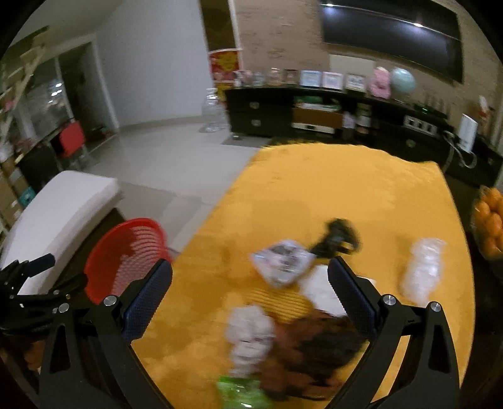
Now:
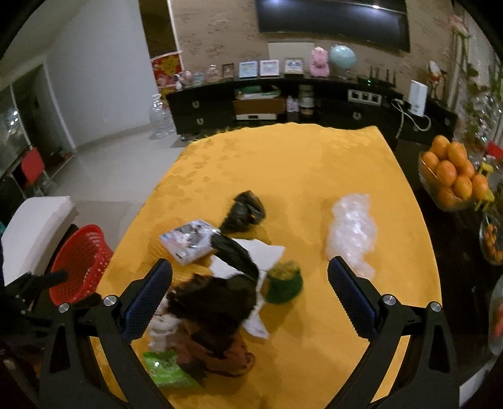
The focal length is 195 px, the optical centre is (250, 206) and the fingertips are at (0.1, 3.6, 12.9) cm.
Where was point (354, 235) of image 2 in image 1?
[430, 276]
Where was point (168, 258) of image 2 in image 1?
[255, 277]
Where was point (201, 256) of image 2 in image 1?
[294, 280]
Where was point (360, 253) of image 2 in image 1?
[429, 292]
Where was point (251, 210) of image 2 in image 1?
[346, 240]
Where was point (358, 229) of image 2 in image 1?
[433, 272]
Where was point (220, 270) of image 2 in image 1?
[321, 300]
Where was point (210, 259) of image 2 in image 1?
[298, 283]
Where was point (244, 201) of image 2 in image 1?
[339, 228]
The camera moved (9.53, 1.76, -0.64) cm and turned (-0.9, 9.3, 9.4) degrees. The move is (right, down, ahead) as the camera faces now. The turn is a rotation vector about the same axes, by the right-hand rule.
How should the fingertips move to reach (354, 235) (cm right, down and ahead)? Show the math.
Match in image 1: (430, 276)
Lens distortion: too large to triangulate
Estimated depth ≈ 20.1 cm
Right of the camera ≈ 12.2 cm
Down from the camera ≈ 3.3 cm
Offset = (right, down, depth) − fingertips = (12.2, 3.3, 20.1) − (0.1, 3.6, 12.9) = (12.1, -0.3, 7.2) cm
Between the fingers? no
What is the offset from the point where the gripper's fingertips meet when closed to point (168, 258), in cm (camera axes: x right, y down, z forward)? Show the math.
Match in image 1: (255, 277)
Lens distortion: too large to triangulate
Estimated depth ≈ 25.0 cm
Right of the camera ≈ -11.4 cm
Down from the camera ≈ 7.3 cm
Offset = (right, down, depth) − fingertips = (-11.4, 7.3, 25.0) − (0.1, 3.6, 12.9) = (-11.5, 3.7, 12.1) cm
Between the fingers? no
